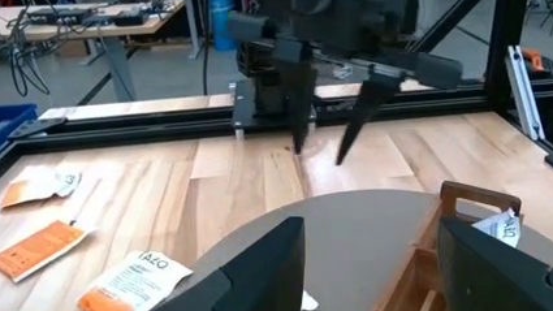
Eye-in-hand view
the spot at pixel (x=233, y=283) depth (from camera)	2.8 in
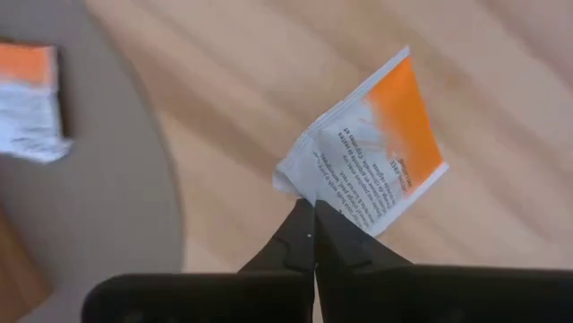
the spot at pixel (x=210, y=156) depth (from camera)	7.0 in
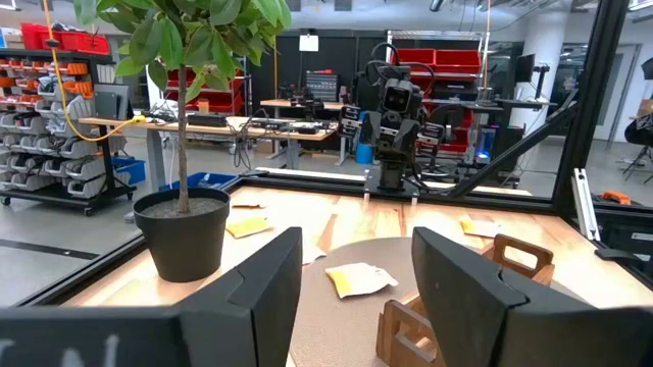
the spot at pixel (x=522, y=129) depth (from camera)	138.7 in
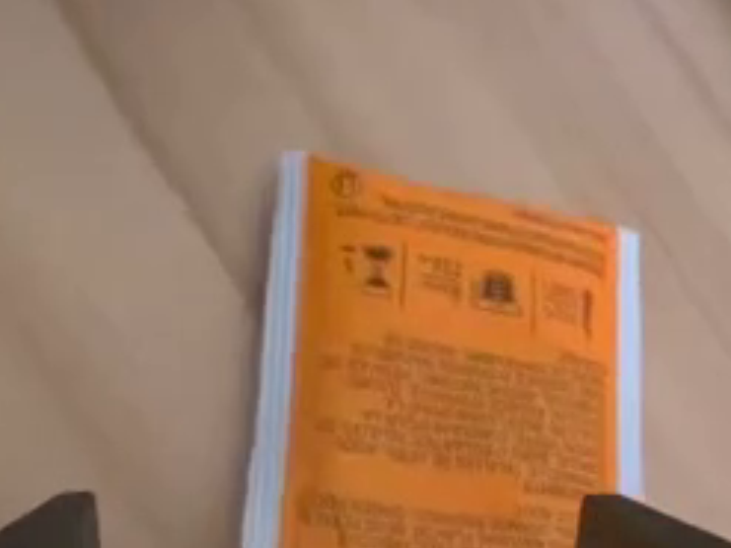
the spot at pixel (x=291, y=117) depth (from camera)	6.1 in
